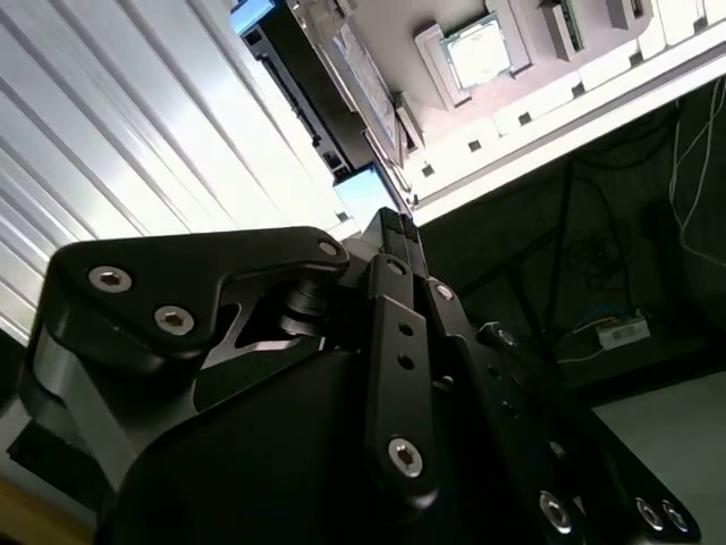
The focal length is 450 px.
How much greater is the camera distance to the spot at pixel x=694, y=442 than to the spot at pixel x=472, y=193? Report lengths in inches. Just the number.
40.9
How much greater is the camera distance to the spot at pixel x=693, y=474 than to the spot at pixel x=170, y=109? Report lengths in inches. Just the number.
39.3
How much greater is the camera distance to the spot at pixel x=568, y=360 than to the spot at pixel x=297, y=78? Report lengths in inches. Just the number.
54.9
